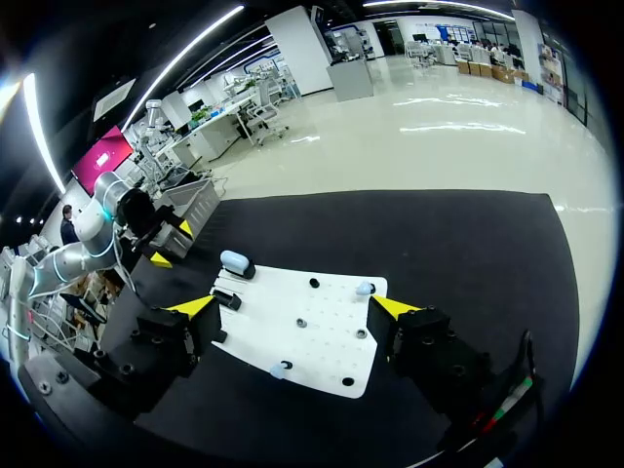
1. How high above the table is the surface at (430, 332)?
Around 6.7 inches
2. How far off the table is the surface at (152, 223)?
Around 5.5 inches
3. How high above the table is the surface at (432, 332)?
Around 6.7 inches
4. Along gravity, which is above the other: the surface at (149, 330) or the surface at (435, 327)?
The surface at (149, 330)
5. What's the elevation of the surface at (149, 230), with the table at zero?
Around 5.4 inches
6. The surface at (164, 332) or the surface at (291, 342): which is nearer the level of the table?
The surface at (291, 342)
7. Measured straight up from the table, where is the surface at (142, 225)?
Around 6.0 inches
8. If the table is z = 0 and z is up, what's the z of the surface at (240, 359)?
Around 0.0 inches
